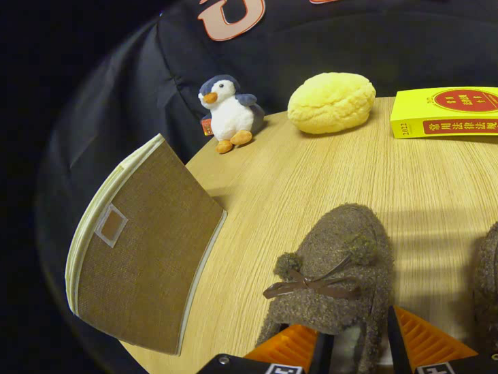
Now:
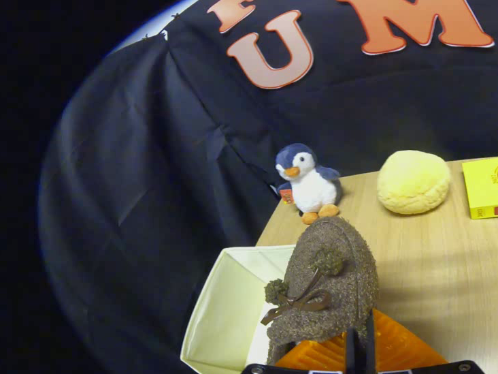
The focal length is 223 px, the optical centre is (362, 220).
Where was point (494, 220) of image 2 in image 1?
[426, 141]
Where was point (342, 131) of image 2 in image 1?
[281, 71]
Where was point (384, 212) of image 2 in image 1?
[296, 135]
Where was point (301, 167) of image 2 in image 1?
[218, 93]
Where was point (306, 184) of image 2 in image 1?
[223, 110]
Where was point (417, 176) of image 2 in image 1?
[327, 86]
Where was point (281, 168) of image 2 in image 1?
[201, 96]
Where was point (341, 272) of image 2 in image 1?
moved
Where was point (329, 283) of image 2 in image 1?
moved
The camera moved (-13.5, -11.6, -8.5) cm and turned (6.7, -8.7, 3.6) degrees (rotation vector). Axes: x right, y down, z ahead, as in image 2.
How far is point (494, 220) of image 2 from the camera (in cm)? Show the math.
Same point in image 1: (426, 141)
Lens distortion: too large to triangulate
Depth ≈ 41.2 cm
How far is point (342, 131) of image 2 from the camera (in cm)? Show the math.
Same point in image 1: (281, 71)
Lens distortion: too large to triangulate
Depth ≈ 70.4 cm
